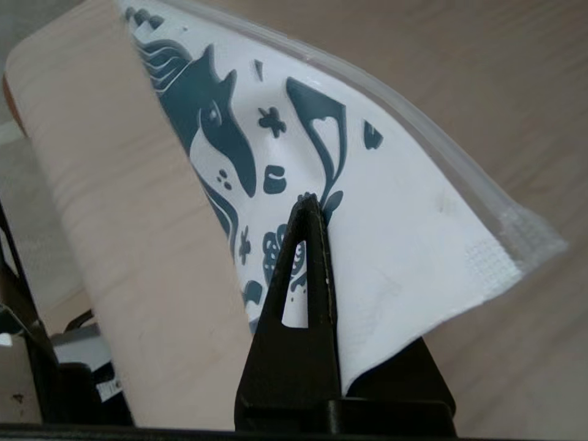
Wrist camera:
Question: The spot at column 479, row 350 is how far from the camera (millimetres)? Tell me briefly.
Answer: Estimated at 156 millimeters.

Question: Of the spot at column 546, row 312 and the spot at column 114, row 314, which lies nearer to the camera? Tell me briefly.
Answer: The spot at column 546, row 312 is closest.

Question: Which is further off, the spot at column 131, row 199 or the spot at column 130, row 70? Tell me briefly.
Answer: The spot at column 130, row 70, it's more distant.

Question: Could you estimate how far the spot at column 28, row 213 is from the camera (millimetres)? Tell me briefly.
Answer: Roughly 1243 millimeters from the viewpoint.

Question: What's the straight distance from the spot at column 131, row 199 over to the spot at column 106, row 114 (millimetres)? Tell me briefly.
Answer: roughly 76 millimeters

